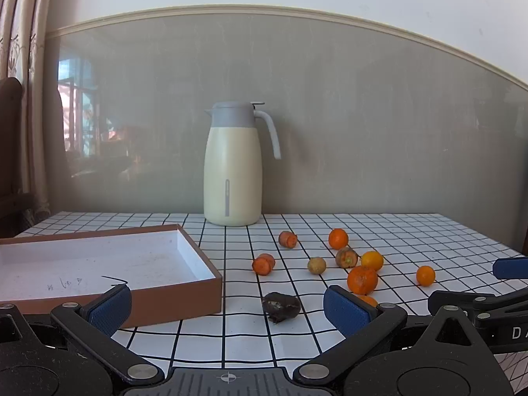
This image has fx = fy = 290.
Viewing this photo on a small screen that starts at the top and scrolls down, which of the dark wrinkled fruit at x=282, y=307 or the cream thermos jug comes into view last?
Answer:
The dark wrinkled fruit
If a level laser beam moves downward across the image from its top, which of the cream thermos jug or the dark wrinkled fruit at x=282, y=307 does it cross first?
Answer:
The cream thermos jug
